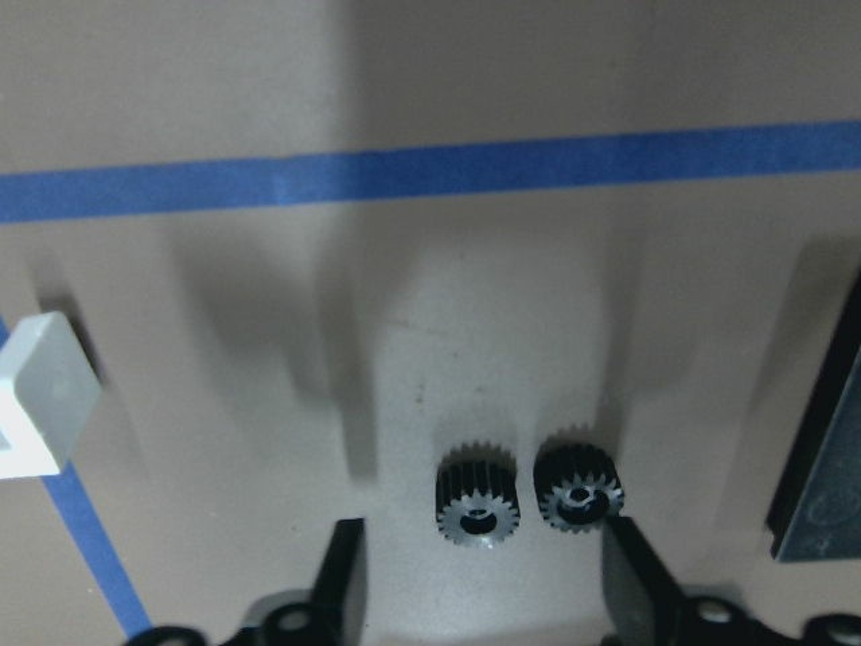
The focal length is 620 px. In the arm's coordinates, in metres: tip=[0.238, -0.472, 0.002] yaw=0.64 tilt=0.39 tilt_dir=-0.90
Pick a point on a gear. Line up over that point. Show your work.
Gear: at (579, 487)
Going straight down, the gripper lands at: (481, 541)
Error right in the image ≈ 0.025 m
Error up in the image ≈ 0.015 m
Image right, in the arm's axes = (cos(yaw), sin(yaw)) = (cos(0.64), sin(0.64)) = (0.802, 0.597)
Image up, in the arm's axes = (-sin(yaw), cos(yaw)) = (-0.597, 0.802)
Move = error right * image right + error up * image up = 0.025 * (0.802, 0.597) + 0.015 * (-0.597, 0.802) = (0.011, 0.027) m
Target = tip + move = (0.238, -0.472) + (0.011, 0.027) = (0.249, -0.445) m
Length of the move = sqrt(0.011^2 + 0.027^2) = 0.029 m
Already lined up (within 0.02 m)? 0.029 >= 0.02, so no
